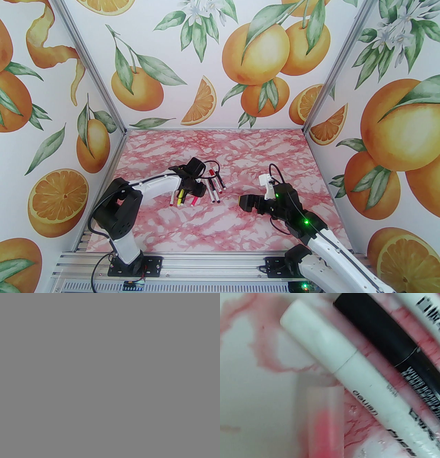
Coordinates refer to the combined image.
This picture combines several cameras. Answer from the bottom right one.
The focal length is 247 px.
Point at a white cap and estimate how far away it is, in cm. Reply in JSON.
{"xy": [318, 333], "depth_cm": 9.2}
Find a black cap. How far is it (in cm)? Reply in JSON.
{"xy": [372, 322], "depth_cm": 9.3}
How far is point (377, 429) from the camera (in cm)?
11.3
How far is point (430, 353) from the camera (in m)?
0.111
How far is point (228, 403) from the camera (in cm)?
10.5
